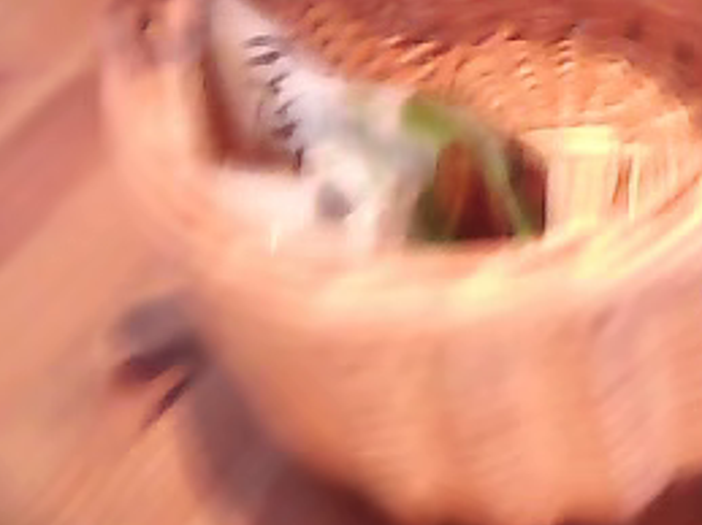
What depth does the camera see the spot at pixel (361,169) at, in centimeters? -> approx. 30.6 cm
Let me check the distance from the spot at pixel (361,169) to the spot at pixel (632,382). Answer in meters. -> approx. 0.094 m
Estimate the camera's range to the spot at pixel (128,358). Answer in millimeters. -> approx. 405 mm
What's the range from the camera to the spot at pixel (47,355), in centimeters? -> approx. 41.4 cm
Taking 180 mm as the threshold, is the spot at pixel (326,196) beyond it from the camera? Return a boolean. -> true
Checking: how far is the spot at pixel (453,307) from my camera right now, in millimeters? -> approx. 235 mm
